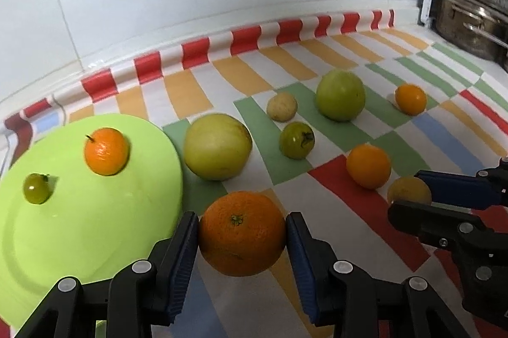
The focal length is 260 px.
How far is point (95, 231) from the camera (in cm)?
16.9
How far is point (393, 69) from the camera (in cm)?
31.3
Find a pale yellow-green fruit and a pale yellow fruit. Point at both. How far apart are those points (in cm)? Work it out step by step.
Pale yellow-green fruit: at (217, 142), depth ~ 17.5 cm
Pale yellow fruit: at (408, 188), depth ~ 12.4 cm
Offset in the image plane ~ 11.3 cm
Depth offset = 17.5 - 12.4 = 5.1 cm
Straight-line distance = sqrt(offset in the image plane**2 + depth offset**2) = sqrt(11.3**2 + 5.1**2) = 12.4 cm
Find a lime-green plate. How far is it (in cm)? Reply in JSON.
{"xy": [95, 224], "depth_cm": 17.3}
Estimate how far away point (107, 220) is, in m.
0.17
